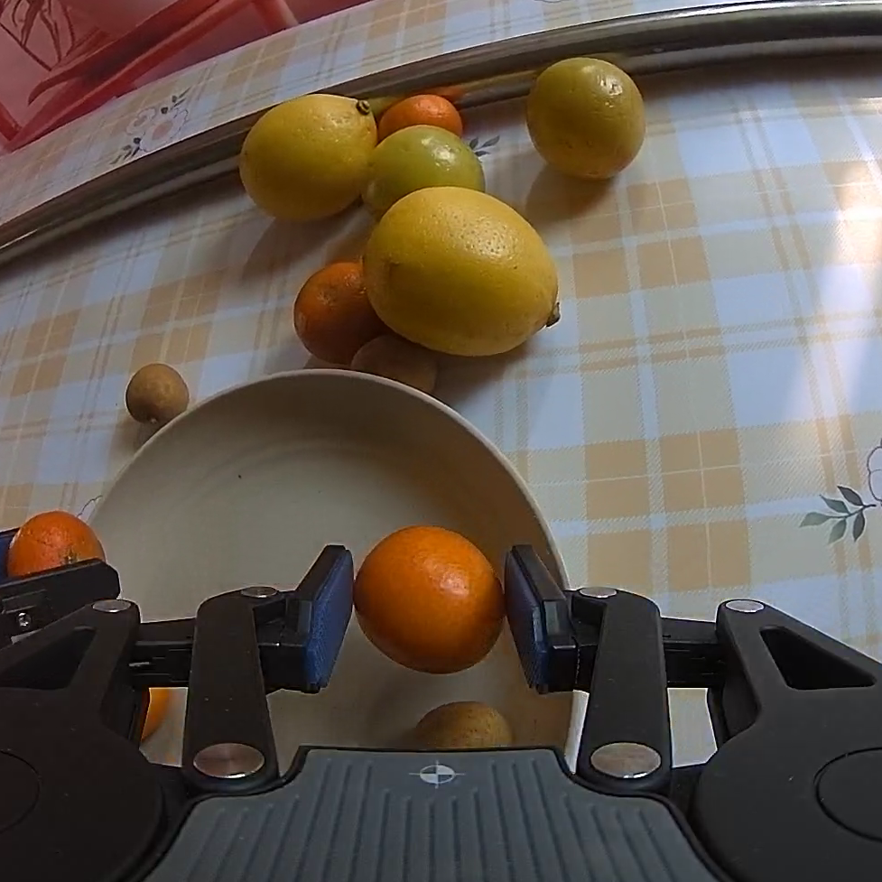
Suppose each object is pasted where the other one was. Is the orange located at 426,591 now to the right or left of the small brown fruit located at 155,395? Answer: left
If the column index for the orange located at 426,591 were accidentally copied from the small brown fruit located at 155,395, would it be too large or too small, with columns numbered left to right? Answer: too small
